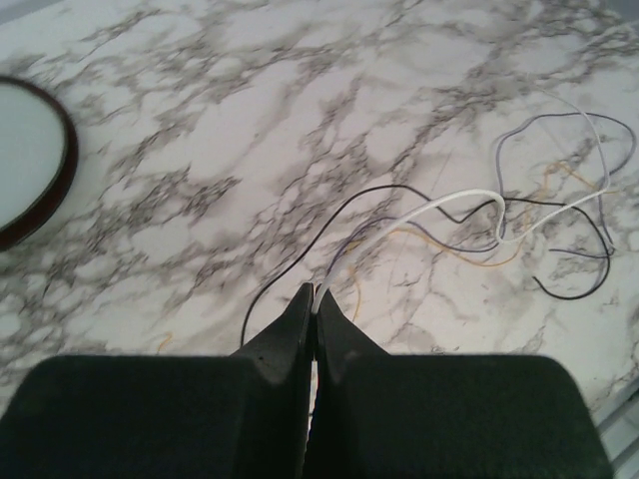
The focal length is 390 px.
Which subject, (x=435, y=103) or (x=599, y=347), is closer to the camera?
(x=599, y=347)

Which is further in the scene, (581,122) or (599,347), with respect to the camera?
(581,122)

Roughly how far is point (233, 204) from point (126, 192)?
111mm

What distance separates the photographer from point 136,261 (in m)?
0.382

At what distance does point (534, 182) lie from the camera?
0.440 m

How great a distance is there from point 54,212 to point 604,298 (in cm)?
55.6

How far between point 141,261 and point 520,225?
0.397 m

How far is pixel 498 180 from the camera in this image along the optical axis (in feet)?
1.432

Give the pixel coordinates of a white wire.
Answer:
[459, 196]

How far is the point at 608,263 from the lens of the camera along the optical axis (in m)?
0.413

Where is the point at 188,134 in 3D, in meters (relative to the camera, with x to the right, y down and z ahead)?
(-0.144, -0.117, 0.428)

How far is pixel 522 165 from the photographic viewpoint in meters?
0.446

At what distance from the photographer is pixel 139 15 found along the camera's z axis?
18.59 inches

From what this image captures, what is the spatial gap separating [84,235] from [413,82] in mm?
404

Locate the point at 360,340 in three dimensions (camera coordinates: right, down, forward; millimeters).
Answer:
(10, 23, 92)

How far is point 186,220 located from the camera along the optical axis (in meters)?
0.398

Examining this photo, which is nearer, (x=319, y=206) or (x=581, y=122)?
(x=319, y=206)

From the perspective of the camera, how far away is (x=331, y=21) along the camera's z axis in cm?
49.1
